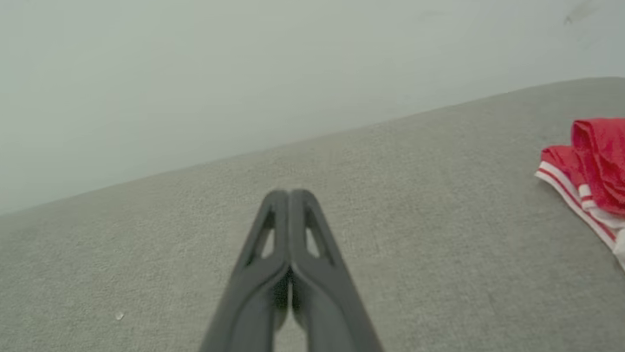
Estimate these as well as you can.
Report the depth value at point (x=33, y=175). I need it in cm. Approximately 73.2 cm.
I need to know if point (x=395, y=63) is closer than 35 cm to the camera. No.
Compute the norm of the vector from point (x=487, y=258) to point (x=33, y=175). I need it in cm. Approximately 77.3 cm.
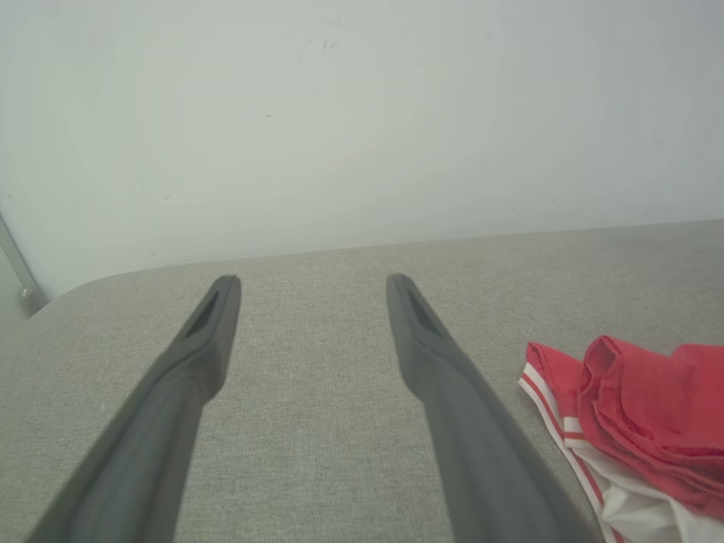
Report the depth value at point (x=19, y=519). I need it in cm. Approximately 19.8 cm.
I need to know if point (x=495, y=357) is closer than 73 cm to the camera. Yes.
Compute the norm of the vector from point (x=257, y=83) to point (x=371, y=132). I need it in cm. Approximately 19.9 cm.
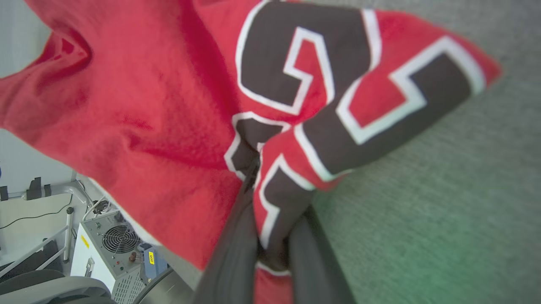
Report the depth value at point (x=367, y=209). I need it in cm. Approximately 7.9 cm.
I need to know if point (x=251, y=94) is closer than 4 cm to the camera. No.
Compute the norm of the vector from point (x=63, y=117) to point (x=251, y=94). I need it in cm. Approximately 12.1 cm.
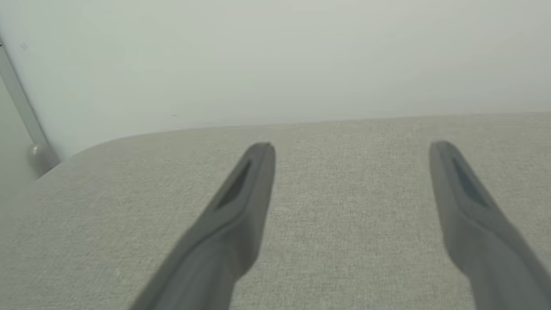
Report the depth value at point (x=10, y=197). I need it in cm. Approximately 83.5 cm.
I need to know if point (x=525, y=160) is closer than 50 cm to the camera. Yes.
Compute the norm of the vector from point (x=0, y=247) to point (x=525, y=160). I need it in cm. Approximately 49.1 cm.
